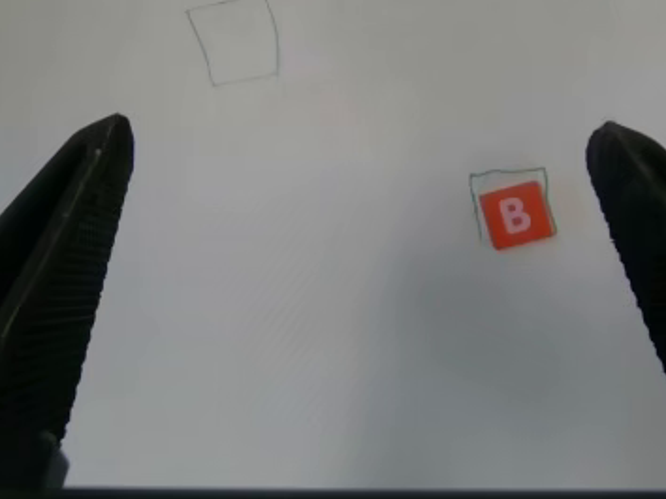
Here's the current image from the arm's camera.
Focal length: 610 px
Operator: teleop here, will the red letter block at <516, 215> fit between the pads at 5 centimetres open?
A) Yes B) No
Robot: A)
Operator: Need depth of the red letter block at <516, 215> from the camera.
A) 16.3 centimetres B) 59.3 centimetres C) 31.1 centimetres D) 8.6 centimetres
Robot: C)
